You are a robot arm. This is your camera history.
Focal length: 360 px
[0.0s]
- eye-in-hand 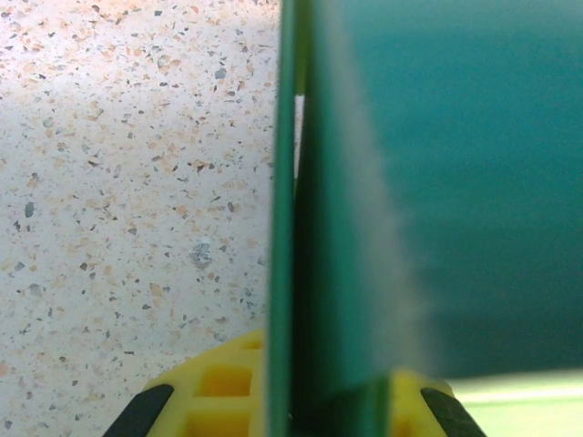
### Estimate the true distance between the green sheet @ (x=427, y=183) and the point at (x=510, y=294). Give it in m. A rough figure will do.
0.05 m

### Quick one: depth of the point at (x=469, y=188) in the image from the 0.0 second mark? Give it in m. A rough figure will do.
0.13 m

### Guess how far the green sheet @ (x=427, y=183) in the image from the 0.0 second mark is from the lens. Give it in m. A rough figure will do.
0.13 m

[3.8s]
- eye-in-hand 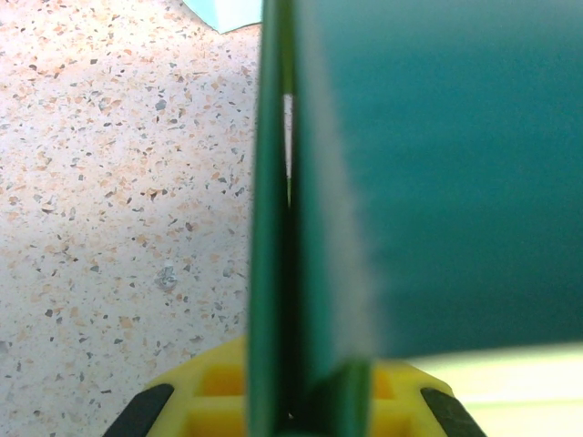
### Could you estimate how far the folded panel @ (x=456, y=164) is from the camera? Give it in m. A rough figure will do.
0.13 m

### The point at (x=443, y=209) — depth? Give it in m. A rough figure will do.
0.12 m

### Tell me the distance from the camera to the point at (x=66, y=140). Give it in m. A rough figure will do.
0.14 m

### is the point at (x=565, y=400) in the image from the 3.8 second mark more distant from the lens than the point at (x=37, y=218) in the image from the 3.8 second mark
no

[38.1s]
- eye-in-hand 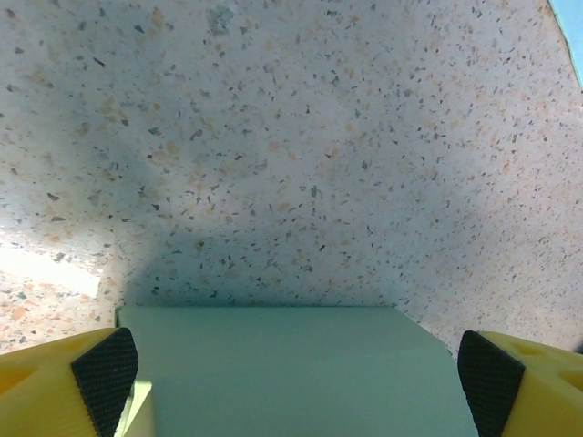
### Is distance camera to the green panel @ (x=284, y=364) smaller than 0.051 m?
no

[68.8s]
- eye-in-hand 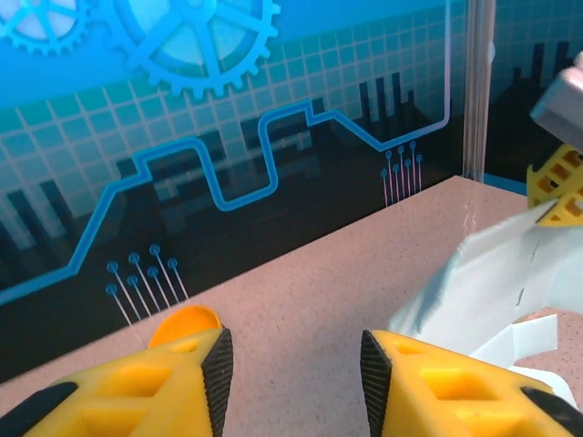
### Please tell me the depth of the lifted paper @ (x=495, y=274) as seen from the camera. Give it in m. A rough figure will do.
0.26 m

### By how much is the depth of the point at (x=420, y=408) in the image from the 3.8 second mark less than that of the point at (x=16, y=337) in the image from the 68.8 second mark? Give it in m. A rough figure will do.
0.52 m

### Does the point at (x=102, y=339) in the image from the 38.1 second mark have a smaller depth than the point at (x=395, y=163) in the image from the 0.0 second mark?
yes

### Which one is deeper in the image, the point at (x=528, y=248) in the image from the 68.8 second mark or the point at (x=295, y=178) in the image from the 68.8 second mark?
the point at (x=295, y=178) in the image from the 68.8 second mark

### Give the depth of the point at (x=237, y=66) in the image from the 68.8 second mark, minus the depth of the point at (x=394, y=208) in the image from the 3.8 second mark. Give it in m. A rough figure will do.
0.47 m

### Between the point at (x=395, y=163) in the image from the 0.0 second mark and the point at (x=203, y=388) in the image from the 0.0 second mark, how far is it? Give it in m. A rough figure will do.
0.10 m

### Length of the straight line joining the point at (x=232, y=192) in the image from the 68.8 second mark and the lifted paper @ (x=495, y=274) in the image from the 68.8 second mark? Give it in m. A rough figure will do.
0.49 m

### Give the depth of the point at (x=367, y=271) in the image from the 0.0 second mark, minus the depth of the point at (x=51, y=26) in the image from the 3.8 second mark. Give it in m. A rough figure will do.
-0.04 m

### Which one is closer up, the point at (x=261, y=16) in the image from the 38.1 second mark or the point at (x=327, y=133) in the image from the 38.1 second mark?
the point at (x=261, y=16) in the image from the 38.1 second mark

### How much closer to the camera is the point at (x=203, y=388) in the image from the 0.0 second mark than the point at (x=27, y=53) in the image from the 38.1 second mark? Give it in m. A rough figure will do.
0.03 m

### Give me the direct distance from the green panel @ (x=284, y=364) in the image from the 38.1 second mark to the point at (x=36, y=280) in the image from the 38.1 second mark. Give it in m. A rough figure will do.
0.09 m

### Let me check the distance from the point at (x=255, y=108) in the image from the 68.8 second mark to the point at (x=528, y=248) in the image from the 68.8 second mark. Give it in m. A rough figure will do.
0.49 m

